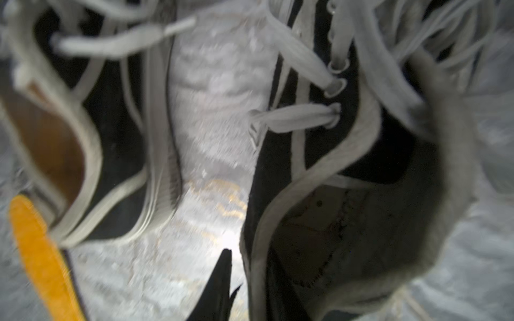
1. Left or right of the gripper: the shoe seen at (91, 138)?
Left.
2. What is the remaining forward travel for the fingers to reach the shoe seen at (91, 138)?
1 in.
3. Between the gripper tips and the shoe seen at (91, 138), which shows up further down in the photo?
The gripper tips.
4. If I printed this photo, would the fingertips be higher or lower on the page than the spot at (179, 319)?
Higher.
